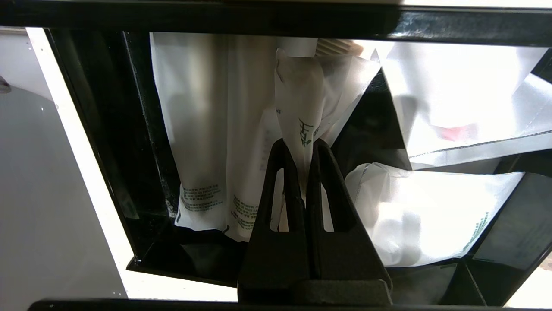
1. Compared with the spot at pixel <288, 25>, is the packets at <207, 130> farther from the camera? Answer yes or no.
Yes.
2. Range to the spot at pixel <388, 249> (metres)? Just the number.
0.145
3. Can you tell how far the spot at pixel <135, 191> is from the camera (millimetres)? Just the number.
153
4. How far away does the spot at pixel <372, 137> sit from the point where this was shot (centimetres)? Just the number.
14.0
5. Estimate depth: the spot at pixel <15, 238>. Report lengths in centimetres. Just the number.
112.8
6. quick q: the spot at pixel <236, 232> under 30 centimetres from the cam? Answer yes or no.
Yes.
